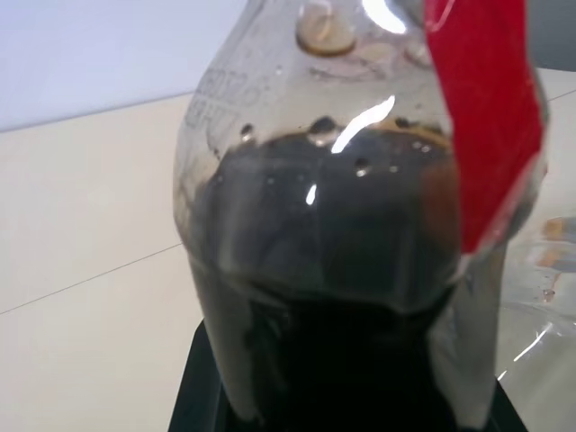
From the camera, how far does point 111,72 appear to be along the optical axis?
60.5 centimetres

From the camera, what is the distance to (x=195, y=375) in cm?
6.7

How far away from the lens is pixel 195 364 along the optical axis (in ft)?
0.23

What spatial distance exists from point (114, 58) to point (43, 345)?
54.5 centimetres

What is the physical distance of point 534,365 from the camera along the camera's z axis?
164 millimetres

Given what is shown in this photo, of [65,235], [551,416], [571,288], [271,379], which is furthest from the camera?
[65,235]

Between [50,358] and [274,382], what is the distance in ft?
0.52

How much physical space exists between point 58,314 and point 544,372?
0.27m

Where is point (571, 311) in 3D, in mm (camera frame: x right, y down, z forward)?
(152, 49, 188)

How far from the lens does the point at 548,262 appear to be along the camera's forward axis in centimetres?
21.9

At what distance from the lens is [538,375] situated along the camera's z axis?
0.16 metres

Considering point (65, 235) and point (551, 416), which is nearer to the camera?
point (551, 416)

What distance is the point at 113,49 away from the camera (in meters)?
0.59

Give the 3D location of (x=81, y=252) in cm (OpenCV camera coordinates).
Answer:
(-15.7, 2.5, 26.9)

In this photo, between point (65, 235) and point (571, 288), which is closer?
point (571, 288)

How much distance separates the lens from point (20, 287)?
0.24 m

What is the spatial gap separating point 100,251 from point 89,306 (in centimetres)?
5.9

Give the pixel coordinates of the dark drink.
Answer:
(342, 234)
